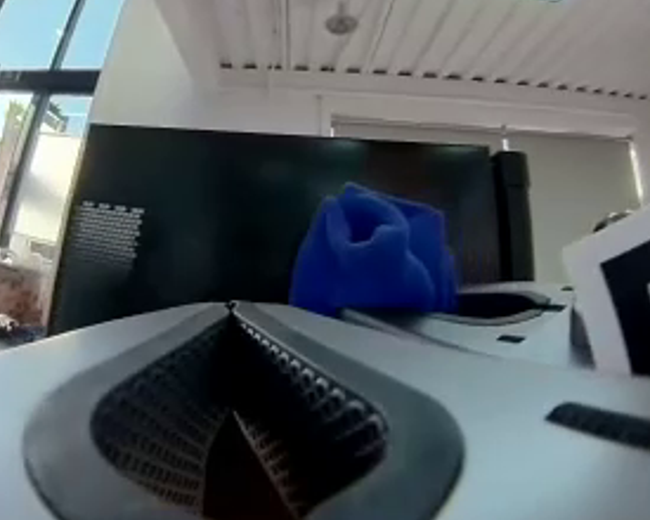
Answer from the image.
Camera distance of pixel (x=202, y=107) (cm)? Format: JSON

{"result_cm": 303.1}

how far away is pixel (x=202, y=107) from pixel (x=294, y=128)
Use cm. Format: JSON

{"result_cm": 92.3}

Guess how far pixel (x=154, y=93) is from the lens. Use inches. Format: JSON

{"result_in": 116.7}

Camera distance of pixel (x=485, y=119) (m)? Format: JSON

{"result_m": 3.473}

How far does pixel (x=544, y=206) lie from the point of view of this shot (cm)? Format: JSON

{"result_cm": 374.3}

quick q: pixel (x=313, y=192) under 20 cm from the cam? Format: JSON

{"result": false}

